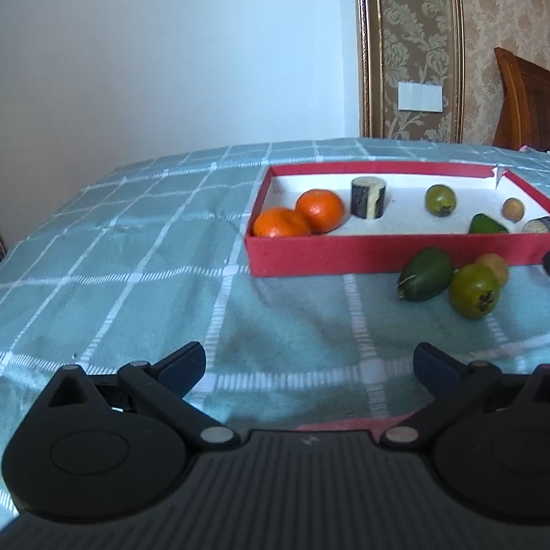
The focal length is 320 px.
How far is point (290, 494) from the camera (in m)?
0.044
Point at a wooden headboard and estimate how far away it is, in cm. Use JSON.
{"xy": [547, 106], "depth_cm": 92.9}
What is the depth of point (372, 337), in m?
0.177
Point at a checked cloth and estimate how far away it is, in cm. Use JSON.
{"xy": [107, 262], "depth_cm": 25.9}
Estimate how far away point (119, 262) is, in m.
0.258
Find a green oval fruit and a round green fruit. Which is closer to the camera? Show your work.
Green oval fruit: pixel (427, 274), depth ≈ 19.0 cm
Round green fruit: pixel (474, 291), depth ≈ 17.0 cm
Comparison: 17.0 < 19.0
Closer to the camera: round green fruit
